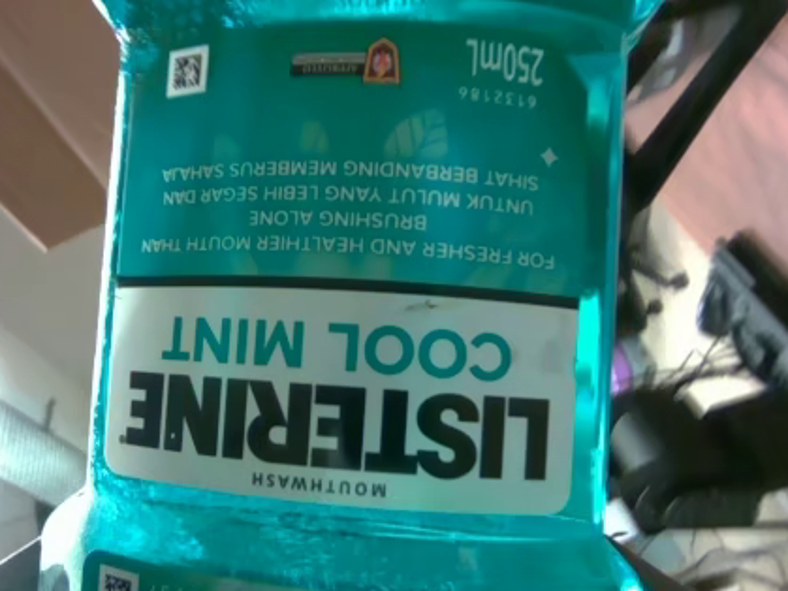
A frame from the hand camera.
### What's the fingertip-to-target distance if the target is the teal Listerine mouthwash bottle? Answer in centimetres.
Distance is 3.1 cm.

